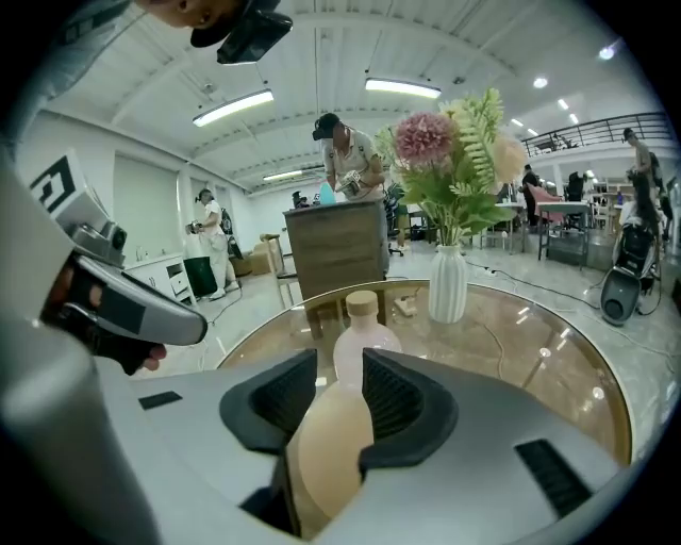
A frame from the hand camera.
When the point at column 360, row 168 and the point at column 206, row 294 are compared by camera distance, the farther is the point at column 206, row 294.
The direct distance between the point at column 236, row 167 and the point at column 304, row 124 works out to 2.35 metres.
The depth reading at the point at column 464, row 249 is 2.39 metres.
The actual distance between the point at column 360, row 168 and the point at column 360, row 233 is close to 0.72 metres.
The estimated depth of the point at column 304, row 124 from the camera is 2.20 metres.
